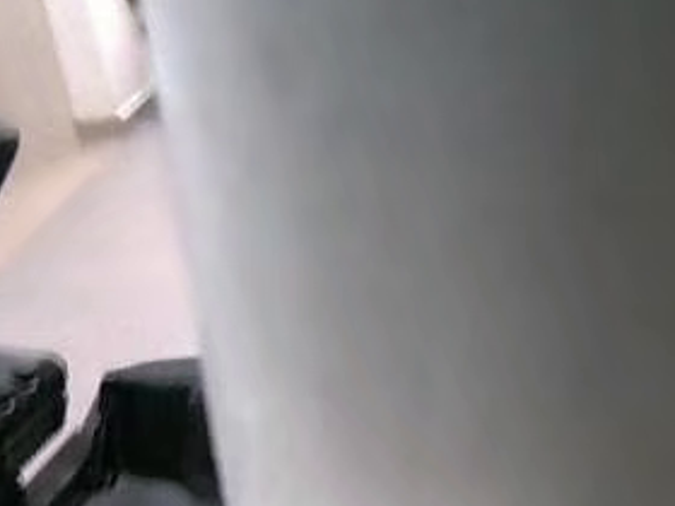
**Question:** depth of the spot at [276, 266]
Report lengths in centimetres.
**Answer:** That's 5.4 centimetres.

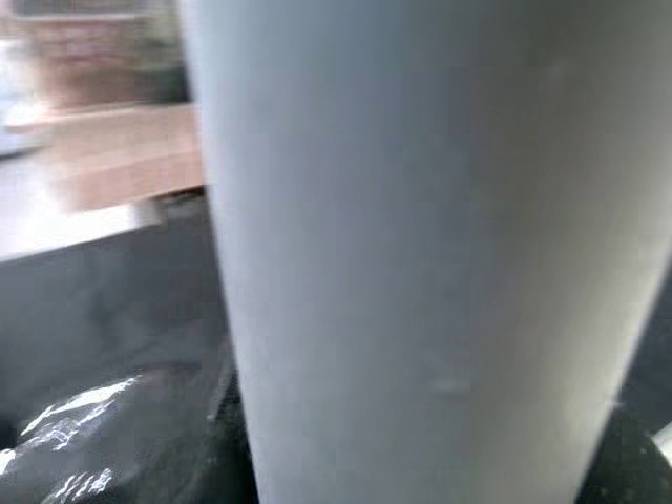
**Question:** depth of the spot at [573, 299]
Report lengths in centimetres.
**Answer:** That's 5.0 centimetres.

